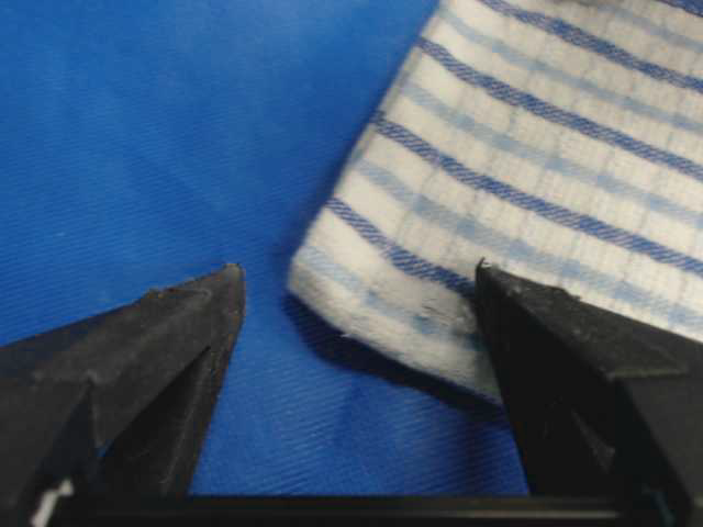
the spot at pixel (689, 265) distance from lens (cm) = 17.2
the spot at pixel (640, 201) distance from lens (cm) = 17.9
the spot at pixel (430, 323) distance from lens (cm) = 16.3
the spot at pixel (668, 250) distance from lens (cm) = 17.3
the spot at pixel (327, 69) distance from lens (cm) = 19.9
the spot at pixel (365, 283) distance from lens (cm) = 16.6
